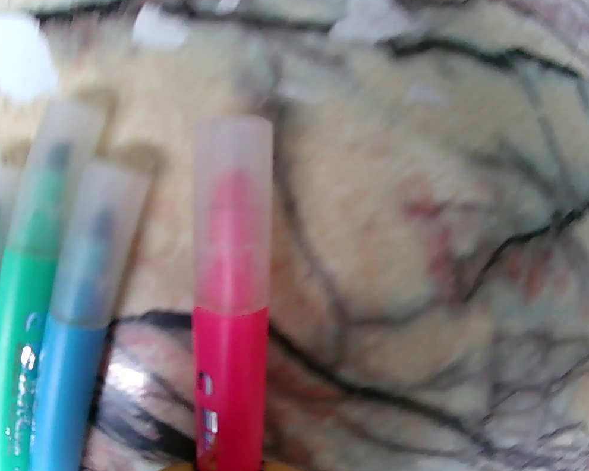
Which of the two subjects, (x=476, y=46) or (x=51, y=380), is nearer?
(x=51, y=380)

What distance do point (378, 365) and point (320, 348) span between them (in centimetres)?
1.6

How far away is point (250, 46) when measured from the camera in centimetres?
8.8

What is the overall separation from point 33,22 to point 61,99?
0.03m

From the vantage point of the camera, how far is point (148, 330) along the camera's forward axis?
0.291ft

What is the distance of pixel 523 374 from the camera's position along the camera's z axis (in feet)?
0.33

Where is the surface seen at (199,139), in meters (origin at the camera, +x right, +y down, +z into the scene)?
(-0.018, -0.019, 0.074)

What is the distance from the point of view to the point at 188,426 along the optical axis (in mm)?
91

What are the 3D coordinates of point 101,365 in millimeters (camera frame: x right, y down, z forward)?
(-47, 33, 88)

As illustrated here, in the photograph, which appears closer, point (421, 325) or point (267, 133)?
point (267, 133)

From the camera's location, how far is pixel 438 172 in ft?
0.31

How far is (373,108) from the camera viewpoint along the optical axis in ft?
0.30

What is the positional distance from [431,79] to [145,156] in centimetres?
7.5

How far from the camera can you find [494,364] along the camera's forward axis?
9.9 cm

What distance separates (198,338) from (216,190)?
28 mm

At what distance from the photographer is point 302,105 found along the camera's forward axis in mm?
90

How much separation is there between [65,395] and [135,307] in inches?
1.09

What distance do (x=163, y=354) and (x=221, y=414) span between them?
2.5cm

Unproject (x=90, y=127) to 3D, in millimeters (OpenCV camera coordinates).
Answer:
(-45, -25, 80)

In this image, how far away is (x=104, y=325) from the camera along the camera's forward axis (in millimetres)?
80
